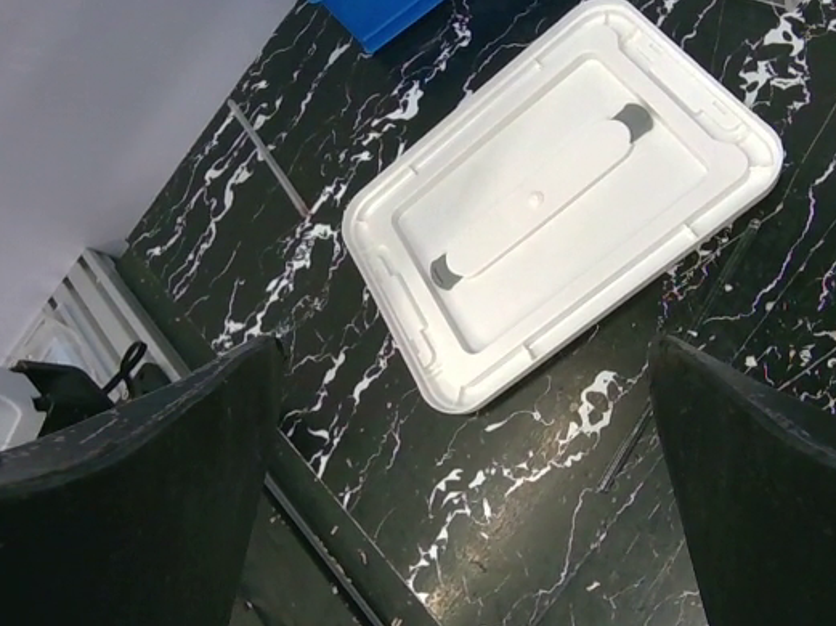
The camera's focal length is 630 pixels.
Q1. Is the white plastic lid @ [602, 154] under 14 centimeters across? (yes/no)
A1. no

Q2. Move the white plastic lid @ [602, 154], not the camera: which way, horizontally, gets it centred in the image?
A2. left

